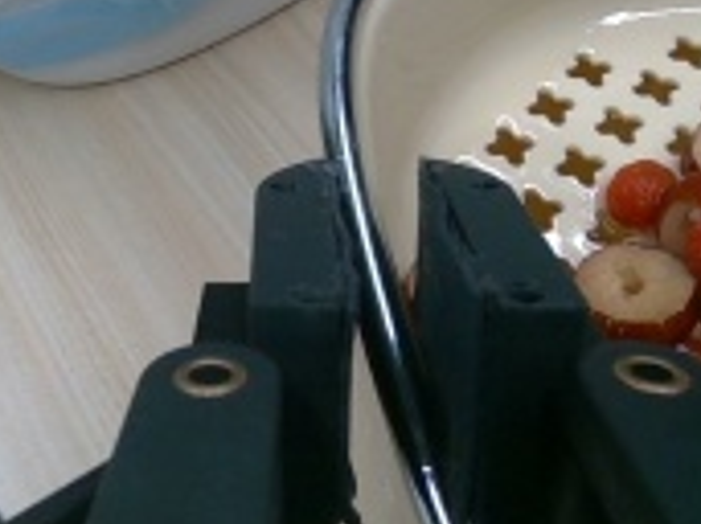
How far off is pixel x=79, y=268 from whoever took this picture (inches)? A rough figure will do.
Answer: 10 inches
I need to know which of pixel x=436, y=378 and pixel x=145, y=219 is farther from the camera.
Answer: pixel x=145, y=219
Determine the distance from pixel x=79, y=268 to pixel x=289, y=120. Answer in inches. A rough figure will do.
Answer: 3 inches
Could you figure out which of pixel x=330, y=317 and pixel x=186, y=6 is farther away?
Answer: pixel x=186, y=6
